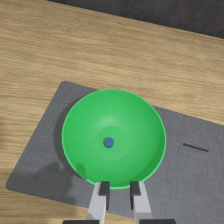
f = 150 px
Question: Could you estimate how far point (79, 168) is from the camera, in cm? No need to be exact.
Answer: 27

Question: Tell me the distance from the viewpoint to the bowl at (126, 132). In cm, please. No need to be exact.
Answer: 36

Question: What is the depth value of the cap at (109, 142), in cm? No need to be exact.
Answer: 33

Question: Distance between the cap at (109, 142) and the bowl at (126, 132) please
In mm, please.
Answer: 53

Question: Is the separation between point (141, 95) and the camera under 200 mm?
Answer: no

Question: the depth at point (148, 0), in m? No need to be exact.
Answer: 0.55

